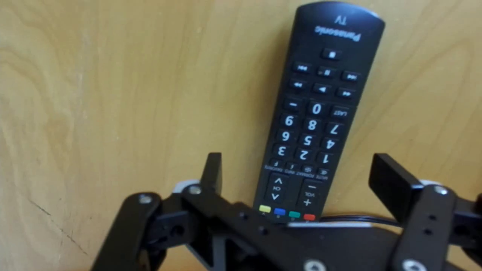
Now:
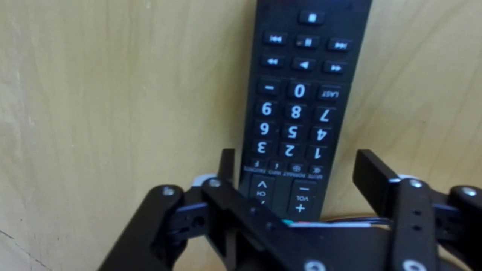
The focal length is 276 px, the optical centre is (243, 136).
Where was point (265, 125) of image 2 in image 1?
[286, 133]
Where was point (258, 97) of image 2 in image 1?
[283, 111]
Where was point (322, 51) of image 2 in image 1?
[337, 80]
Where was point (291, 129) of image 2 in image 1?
[307, 138]
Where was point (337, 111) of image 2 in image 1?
[344, 127]
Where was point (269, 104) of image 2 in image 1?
[291, 117]
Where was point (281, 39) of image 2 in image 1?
[307, 68]
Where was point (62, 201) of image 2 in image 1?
[100, 185]
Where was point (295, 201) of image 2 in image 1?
[303, 196]
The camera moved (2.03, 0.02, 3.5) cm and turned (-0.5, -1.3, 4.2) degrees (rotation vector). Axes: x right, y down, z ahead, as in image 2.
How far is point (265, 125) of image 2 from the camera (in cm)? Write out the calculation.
In image 1: (286, 133)
Lens distortion: small
Without the rotation = (286, 133) rotated by (0.5, 1.3, -4.2) degrees = (292, 127)
Disparity in x = 292 − 265 = 27 px
Pixels from centre = 292 − 243 = 49 px
Depth = (focal length × move right − pixels from centre × move ahead) ÷ disparity = (276 × 2.03 − 49 × 3.5) ÷ 27 = (560.28 − 171.5) ÷ 27 = 388.78 ÷ 27 = 14.4 cm
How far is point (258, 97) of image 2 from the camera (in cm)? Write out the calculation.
In image 1: (283, 111)
Lens distortion: small
Without the rotation = (283, 111) rotated by (0.5, 1.3, -4.2) degrees = (287, 105)
Disparity in x = 287 − 258 = 29 px
Pixels from centre = 287 − 243 = 44 px
Depth = (focal length × move right − pixels from centre × move ahead) ÷ disparity = (276 × 2.03 − 44 × 3.5) ÷ 29 = (560.28 − 154) ÷ 29 = 406.28 ÷ 29 = 14.0 cm
